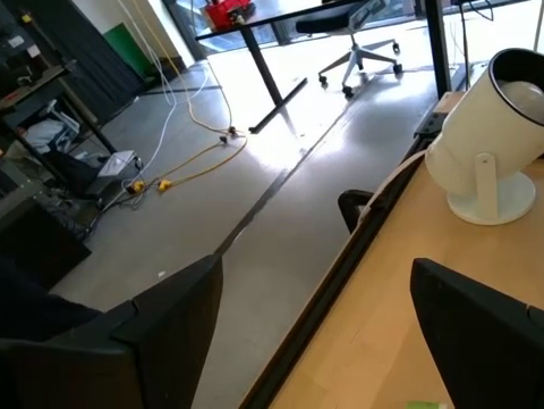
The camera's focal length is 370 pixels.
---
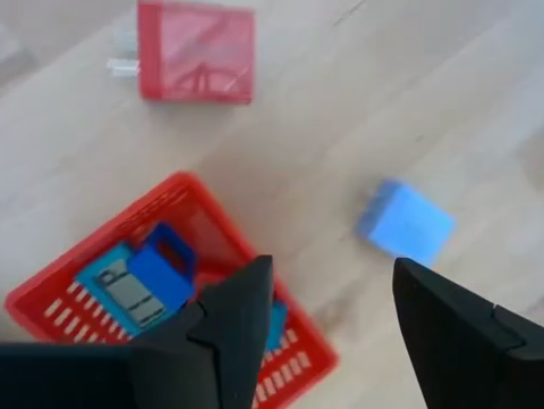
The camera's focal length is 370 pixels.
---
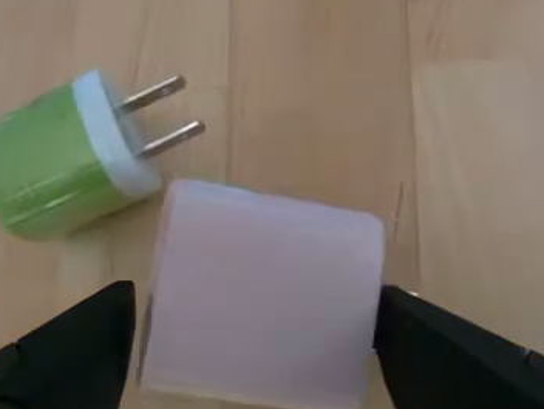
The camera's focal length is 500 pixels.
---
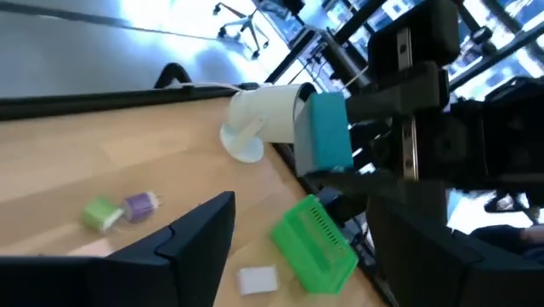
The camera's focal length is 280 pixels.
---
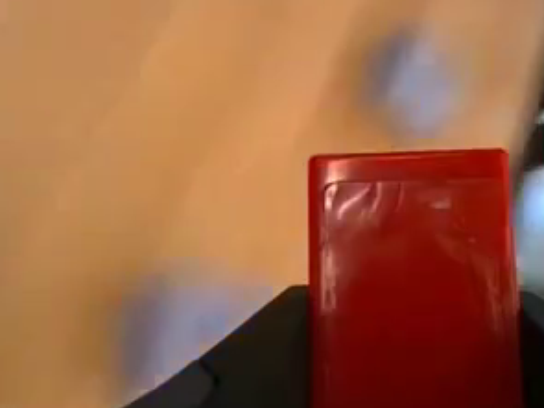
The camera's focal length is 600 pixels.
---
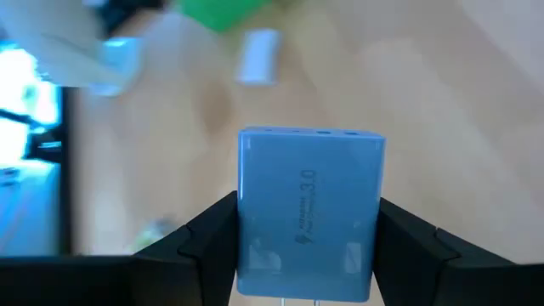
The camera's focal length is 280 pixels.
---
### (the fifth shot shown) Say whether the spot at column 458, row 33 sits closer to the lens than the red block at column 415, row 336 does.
Nope.

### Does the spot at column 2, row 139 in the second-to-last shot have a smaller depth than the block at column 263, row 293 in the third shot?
Nope.

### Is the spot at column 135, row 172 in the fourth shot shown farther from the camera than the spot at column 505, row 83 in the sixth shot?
Yep.

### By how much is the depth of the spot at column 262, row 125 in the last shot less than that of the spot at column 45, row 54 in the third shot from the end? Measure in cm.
107 cm.

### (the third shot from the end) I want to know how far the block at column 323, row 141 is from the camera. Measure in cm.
About 12 cm.

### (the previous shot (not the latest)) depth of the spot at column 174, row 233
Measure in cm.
About 27 cm.

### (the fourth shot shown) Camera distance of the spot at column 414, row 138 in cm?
About 18 cm.

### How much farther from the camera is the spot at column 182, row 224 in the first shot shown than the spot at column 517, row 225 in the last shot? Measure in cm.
219 cm.

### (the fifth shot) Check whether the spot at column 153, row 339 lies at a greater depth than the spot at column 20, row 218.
Yep.

